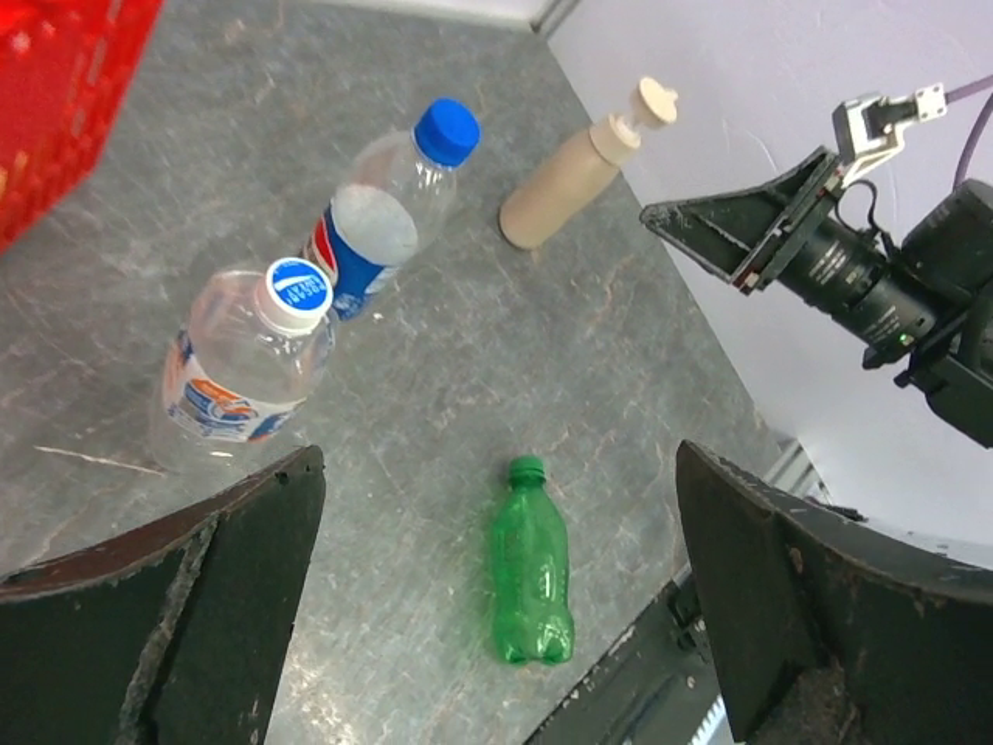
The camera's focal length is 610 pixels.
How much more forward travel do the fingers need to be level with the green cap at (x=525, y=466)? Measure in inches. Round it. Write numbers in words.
seven inches
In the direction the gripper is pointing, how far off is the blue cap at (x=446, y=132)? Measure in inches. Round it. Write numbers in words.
eight inches
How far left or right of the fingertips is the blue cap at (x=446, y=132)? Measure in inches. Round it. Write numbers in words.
left one inch
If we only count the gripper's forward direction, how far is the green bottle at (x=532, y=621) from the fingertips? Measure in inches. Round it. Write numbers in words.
three inches
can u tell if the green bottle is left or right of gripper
right
